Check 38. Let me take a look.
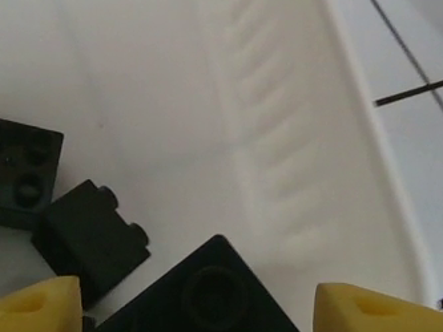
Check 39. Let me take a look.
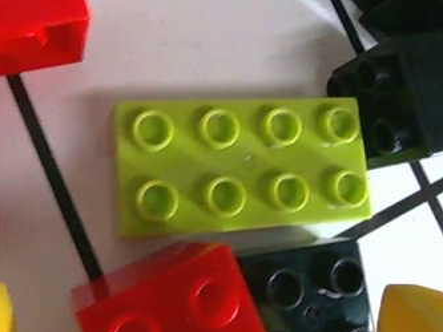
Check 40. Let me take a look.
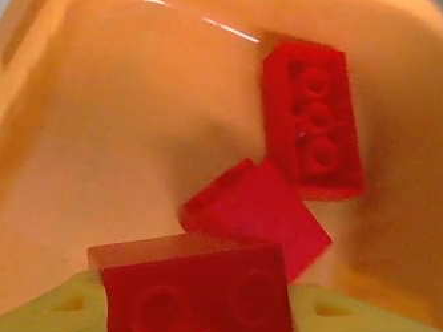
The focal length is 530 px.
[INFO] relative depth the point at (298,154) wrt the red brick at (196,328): 13 cm.
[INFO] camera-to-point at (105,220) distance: 20 cm.
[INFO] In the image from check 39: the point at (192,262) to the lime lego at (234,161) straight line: 3 cm.
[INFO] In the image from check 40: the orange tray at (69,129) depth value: 20 cm.
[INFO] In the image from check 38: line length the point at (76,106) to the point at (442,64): 23 cm.
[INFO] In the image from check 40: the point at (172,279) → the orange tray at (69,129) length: 13 cm.
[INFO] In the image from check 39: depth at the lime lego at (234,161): 13 cm.
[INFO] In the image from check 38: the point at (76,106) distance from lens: 21 cm.
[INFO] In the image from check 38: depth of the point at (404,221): 17 cm.
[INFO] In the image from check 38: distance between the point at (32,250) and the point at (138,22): 12 cm.
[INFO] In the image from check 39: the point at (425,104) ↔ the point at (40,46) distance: 9 cm.
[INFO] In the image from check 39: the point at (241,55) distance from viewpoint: 15 cm.
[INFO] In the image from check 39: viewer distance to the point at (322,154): 13 cm.
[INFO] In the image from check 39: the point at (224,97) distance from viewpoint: 15 cm.
